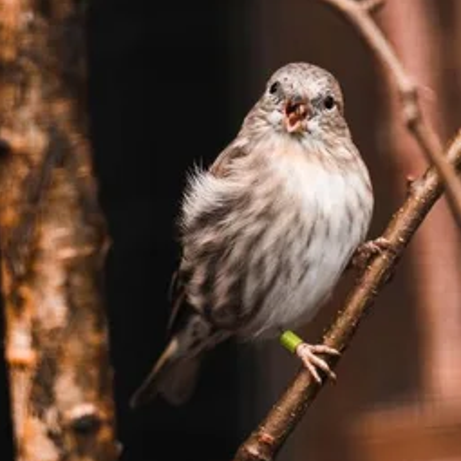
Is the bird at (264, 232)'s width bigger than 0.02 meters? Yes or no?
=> yes
